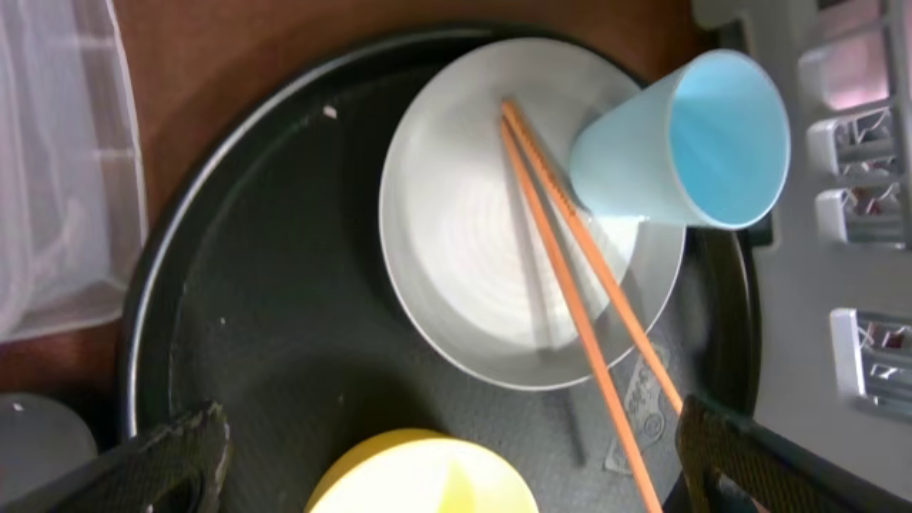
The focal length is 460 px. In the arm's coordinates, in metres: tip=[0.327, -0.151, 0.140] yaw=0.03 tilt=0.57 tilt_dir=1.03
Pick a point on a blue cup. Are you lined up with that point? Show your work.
Blue cup: at (727, 147)
Going straight down, the gripper lands at: (358, 325)
Gap right in the image: about 0.167 m
Gap up in the image: about 0.090 m
Image right, in the arm's axes = (cos(yaw), sin(yaw)) = (cos(0.03), sin(0.03)) = (1.000, 0.030)
Image up, in the arm's axes = (-sin(yaw), cos(yaw)) = (-0.030, 1.000)
Move = gap right * image right + gap up * image up = 0.167 * (1.000, 0.030) + 0.090 * (-0.030, 1.000) = (0.164, 0.095) m
Goal = tip + move = (0.327, -0.151) + (0.164, 0.095) = (0.491, -0.056) m
Distance to move = sqrt(0.164^2 + 0.095^2) = 0.190 m
Lined up (within 0.02 m)? 0.190 >= 0.02, so no
